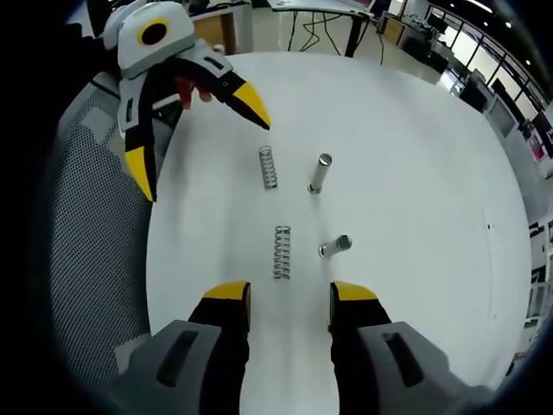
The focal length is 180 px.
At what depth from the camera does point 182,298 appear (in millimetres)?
154

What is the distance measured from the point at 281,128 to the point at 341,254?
17.9 centimetres

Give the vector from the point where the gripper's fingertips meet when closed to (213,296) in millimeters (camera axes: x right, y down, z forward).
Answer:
(-42, -13, -40)

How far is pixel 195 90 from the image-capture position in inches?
11.09

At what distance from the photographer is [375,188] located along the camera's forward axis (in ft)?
0.679

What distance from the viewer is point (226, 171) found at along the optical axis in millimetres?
211

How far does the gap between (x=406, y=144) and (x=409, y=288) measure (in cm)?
21.8

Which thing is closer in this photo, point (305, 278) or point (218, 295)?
point (218, 295)

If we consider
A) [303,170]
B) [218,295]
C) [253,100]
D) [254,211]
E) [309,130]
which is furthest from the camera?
[309,130]

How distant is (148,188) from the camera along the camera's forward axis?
0.120 meters

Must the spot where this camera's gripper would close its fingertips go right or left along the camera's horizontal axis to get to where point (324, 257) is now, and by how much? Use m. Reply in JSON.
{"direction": "right", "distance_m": 0.037}

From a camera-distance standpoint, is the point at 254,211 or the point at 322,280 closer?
the point at 322,280

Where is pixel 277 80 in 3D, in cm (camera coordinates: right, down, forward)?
(-1.1, -23.3, 28.8)

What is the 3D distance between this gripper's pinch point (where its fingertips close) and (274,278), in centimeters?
4.5

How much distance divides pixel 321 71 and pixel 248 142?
25.5cm

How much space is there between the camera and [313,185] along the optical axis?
0.192m

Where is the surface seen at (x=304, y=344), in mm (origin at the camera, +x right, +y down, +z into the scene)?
(21, 137, 142)

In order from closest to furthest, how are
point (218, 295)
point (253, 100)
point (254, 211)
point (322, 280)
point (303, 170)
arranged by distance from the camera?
point (218, 295) → point (253, 100) → point (322, 280) → point (254, 211) → point (303, 170)

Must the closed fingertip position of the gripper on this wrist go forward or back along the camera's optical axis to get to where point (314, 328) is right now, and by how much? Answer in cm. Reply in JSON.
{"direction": "forward", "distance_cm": 2.3}

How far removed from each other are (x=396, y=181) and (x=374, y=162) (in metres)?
0.040

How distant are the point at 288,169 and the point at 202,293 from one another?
16.7 centimetres

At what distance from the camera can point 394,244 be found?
0.181m

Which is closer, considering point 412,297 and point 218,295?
point 218,295

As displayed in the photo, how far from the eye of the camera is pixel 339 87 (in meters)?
0.286

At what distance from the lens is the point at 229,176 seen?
0.208 metres

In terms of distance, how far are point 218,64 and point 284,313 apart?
250mm

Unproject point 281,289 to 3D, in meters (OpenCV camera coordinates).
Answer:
(-0.002, 0.081, 0.164)
